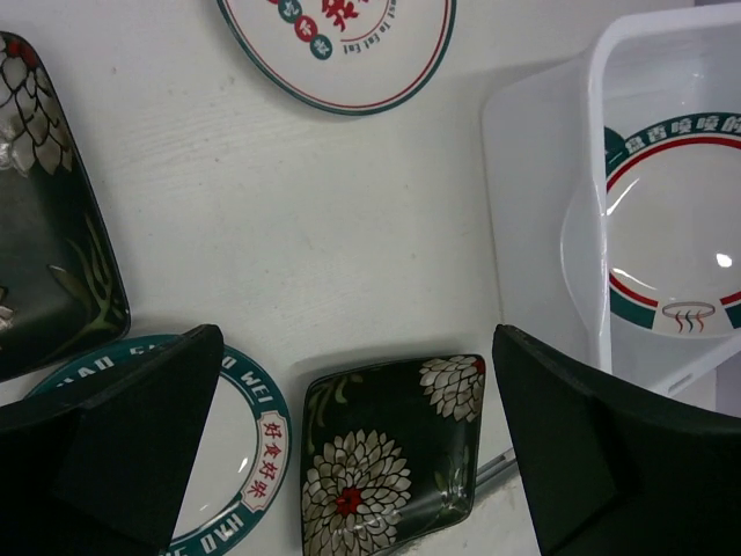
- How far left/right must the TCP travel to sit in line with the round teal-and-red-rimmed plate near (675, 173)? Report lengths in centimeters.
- 29.0cm right.
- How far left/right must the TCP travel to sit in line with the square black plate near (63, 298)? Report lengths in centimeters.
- 19.3cm left.
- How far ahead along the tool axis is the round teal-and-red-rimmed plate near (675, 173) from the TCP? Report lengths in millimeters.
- Around 265mm.
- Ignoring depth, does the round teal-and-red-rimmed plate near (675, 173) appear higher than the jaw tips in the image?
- Yes.
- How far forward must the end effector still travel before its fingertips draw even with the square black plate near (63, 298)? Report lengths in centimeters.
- Around 9.2cm.
